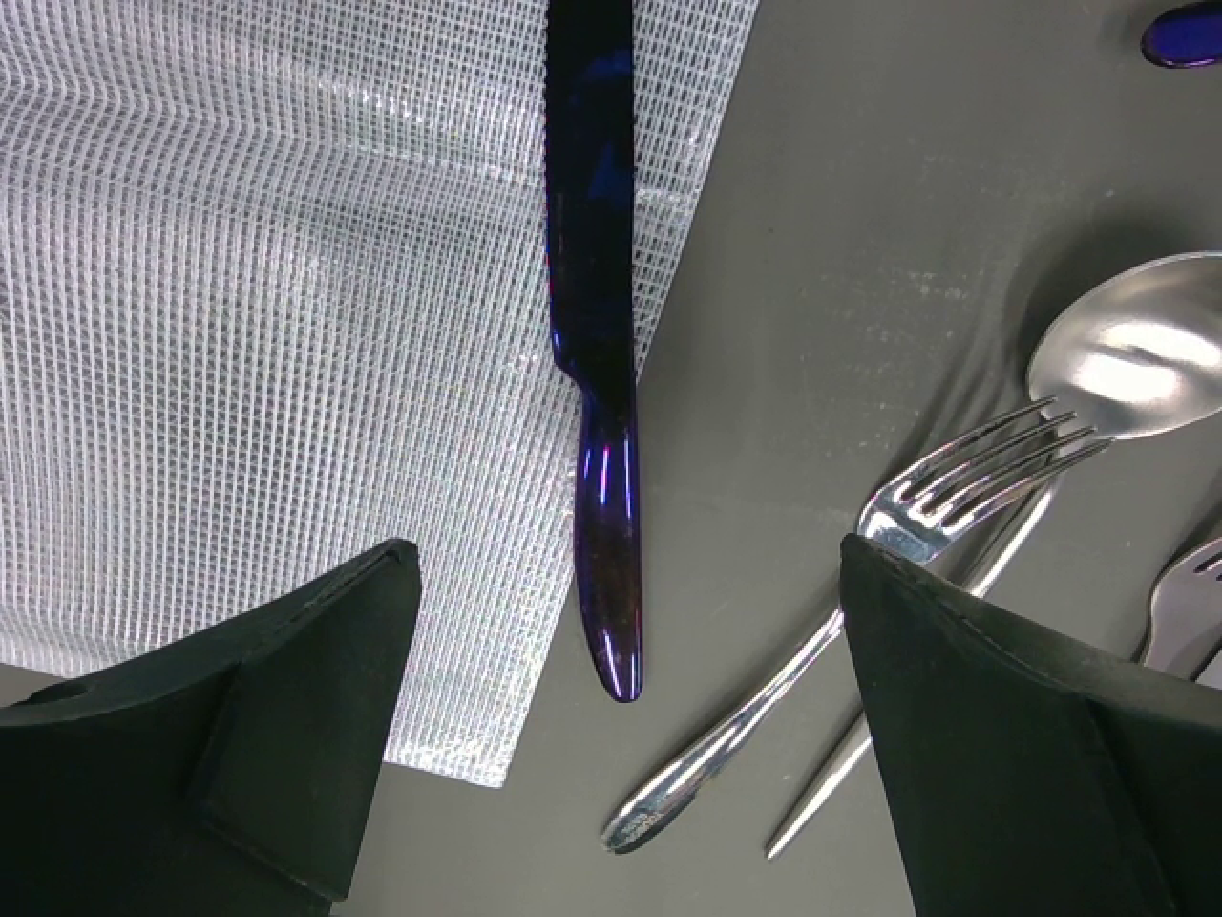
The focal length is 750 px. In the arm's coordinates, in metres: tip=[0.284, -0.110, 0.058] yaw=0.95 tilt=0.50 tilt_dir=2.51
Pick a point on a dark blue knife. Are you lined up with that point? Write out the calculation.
Dark blue knife: at (587, 29)
Where the gripper would land: (626, 477)
Offset right in the image ≈ -0.007 m
Offset up in the image ≈ 0.098 m
Image right, in the arm's axes = (cos(yaw), sin(yaw)) = (cos(0.95), sin(0.95)) = (0.582, 0.813)
Image up, in the arm's axes = (-sin(yaw), cos(yaw)) = (-0.813, 0.582)
Move = offset right * image right + offset up * image up = -0.007 * (0.582, 0.813) + 0.098 * (-0.813, 0.582) = (-0.084, 0.051) m
New position = tip + move = (0.284, -0.110) + (-0.084, 0.051) = (0.200, -0.059) m
Distance to move = sqrt((-0.084)^2 + 0.051^2) = 0.098 m
Lined up (within 0.02 m)? 0.098 >= 0.02, so no
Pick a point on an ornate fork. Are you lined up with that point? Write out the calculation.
Ornate fork: at (940, 497)
Where the gripper would land: (626, 477)
Offset right in the image ≈ 0.080 m
Offset up in the image ≈ -0.008 m
Image right, in the arm's axes = (cos(yaw), sin(yaw)) = (cos(0.95), sin(0.95)) = (0.582, 0.813)
Image up, in the arm's axes = (-sin(yaw), cos(yaw)) = (-0.813, 0.582)
Move = offset right * image right + offset up * image up = 0.080 * (0.582, 0.813) + (-0.008) * (-0.813, 0.582) = (0.053, 0.060) m
New position = tip + move = (0.284, -0.110) + (0.053, 0.060) = (0.337, -0.050) m
Distance to move = sqrt(0.053^2 + 0.060^2) = 0.080 m
Lined up (within 0.02 m)? 0.080 >= 0.02, so no
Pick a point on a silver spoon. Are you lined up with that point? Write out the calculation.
Silver spoon: at (1131, 358)
Where the gripper would land: (626, 477)
Offset right in the image ≈ 0.108 m
Offset up in the image ≈ 0.033 m
Image right, in the arm's axes = (cos(yaw), sin(yaw)) = (cos(0.95), sin(0.95)) = (0.582, 0.813)
Image up, in the arm's axes = (-sin(yaw), cos(yaw)) = (-0.813, 0.582)
Move = offset right * image right + offset up * image up = 0.108 * (0.582, 0.813) + 0.033 * (-0.813, 0.582) = (0.036, 0.107) m
New position = tip + move = (0.284, -0.110) + (0.036, 0.107) = (0.320, -0.003) m
Distance to move = sqrt(0.036^2 + 0.107^2) = 0.113 m
Lined up (within 0.02 m)? 0.113 >= 0.02, so no
